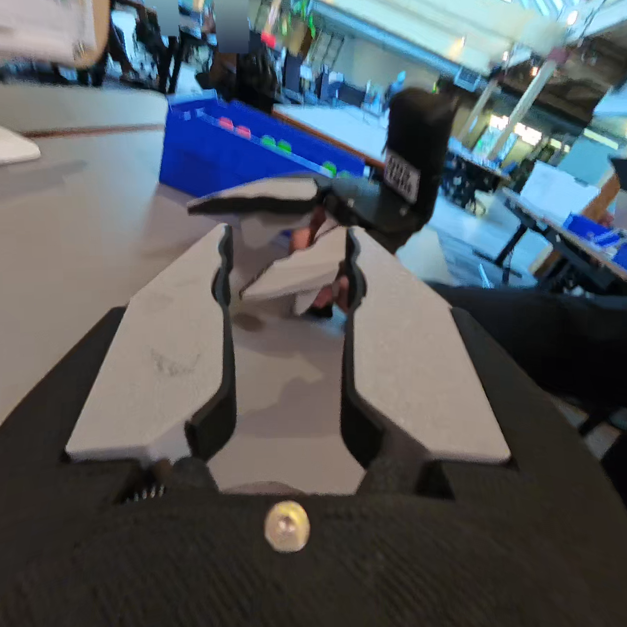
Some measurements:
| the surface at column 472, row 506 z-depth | 0.062 meters |
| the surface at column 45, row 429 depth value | 0.066 meters |
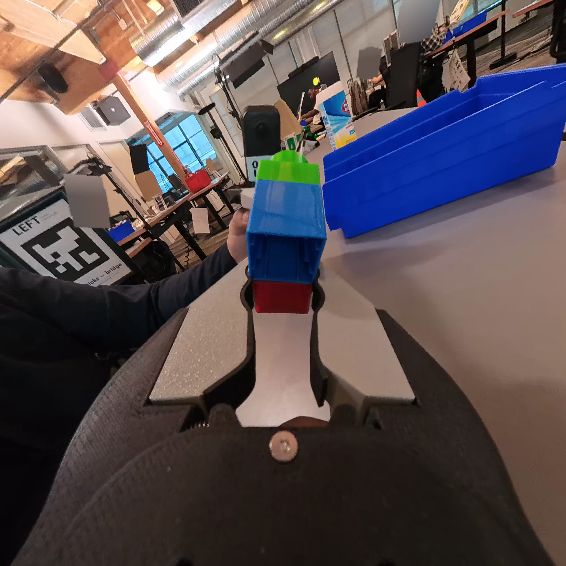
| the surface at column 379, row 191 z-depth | 0.336 meters |
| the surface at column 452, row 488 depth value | 0.044 meters |
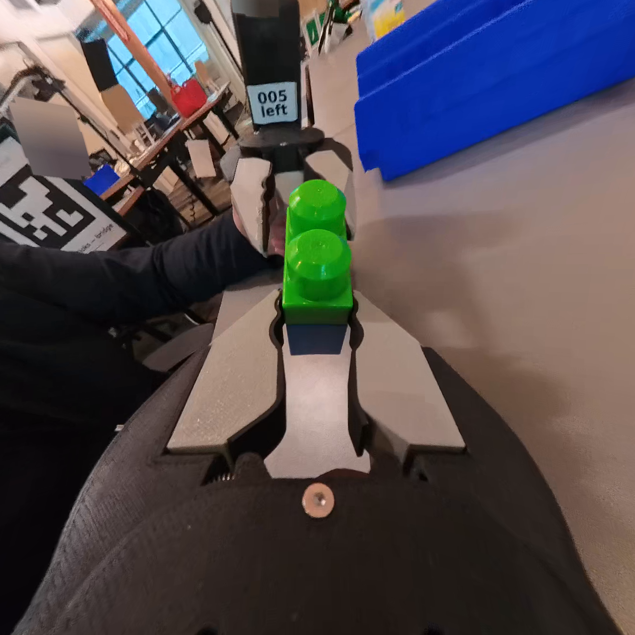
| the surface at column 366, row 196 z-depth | 0.360 meters |
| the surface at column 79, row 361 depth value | 0.341 meters |
